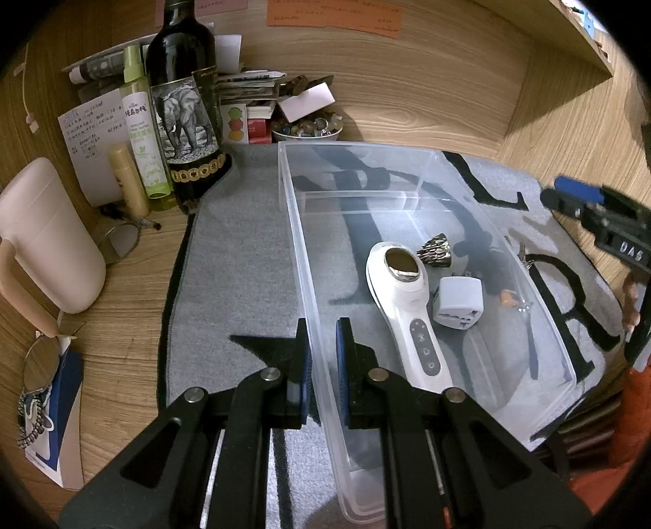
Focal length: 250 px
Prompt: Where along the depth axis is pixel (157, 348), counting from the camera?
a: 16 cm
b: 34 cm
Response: a

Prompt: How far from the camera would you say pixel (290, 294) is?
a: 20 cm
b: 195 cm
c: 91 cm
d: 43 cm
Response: a

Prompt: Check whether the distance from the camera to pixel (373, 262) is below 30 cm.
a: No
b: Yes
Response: b

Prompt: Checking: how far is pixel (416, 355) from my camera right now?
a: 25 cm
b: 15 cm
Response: b

